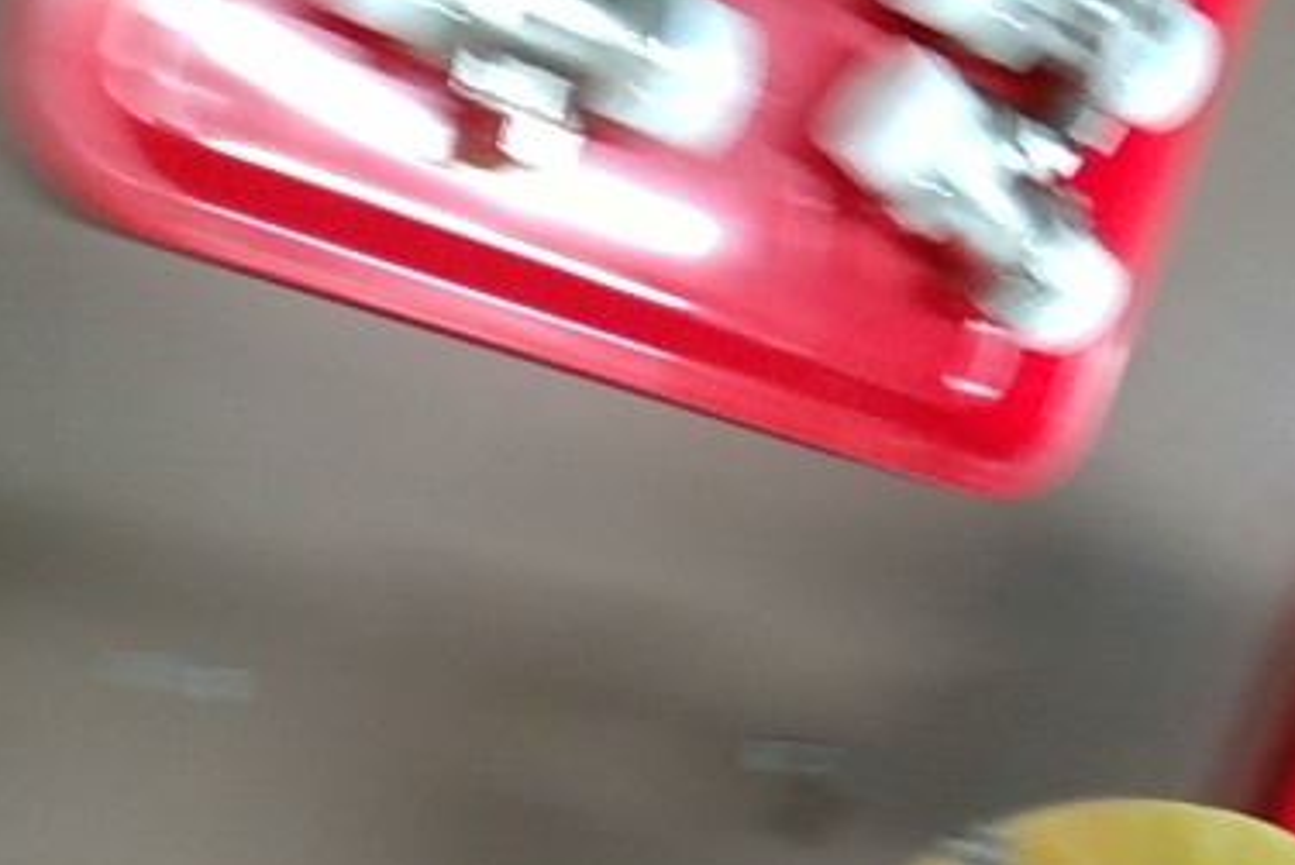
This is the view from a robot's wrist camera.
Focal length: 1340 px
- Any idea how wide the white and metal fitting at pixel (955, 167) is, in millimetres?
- around 47 millimetres
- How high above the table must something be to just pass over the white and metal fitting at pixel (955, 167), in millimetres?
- around 44 millimetres
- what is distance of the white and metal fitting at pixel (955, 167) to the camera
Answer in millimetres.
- around 393 millimetres
